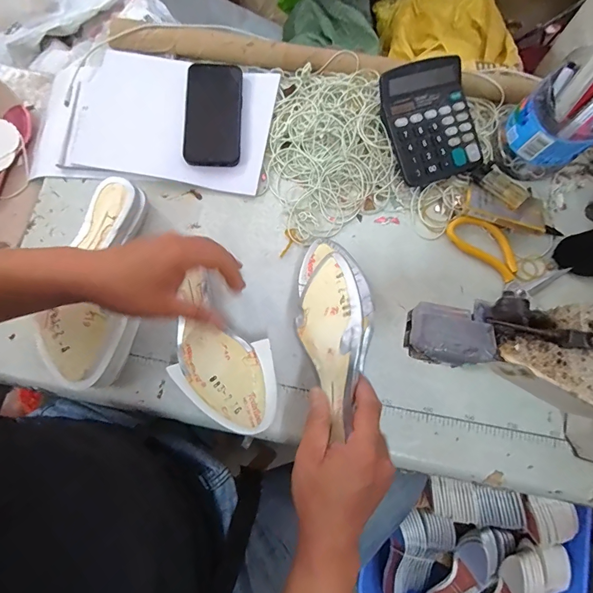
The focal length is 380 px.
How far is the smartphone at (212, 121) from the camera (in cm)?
51.5
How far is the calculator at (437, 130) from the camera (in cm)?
48.4
